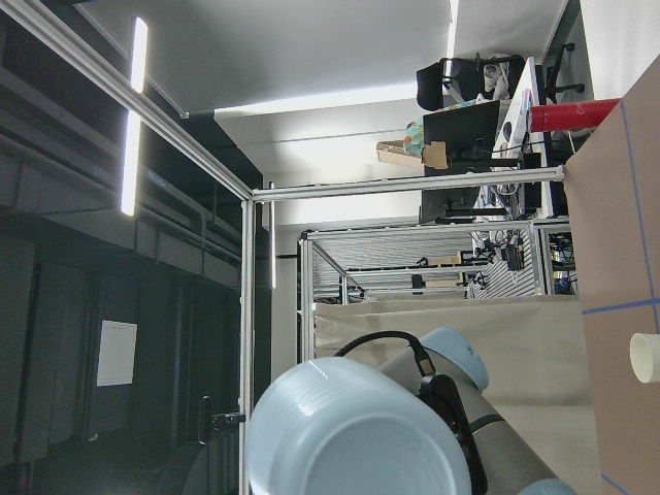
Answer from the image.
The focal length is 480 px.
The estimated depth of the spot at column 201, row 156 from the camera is 43.6 inches.
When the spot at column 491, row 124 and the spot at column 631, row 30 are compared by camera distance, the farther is the spot at column 491, row 124.
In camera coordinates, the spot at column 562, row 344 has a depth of 69.3 inches.
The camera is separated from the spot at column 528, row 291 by 77.5 inches.
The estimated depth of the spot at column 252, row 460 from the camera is 8.6 inches.
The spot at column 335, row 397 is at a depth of 7.5 inches.
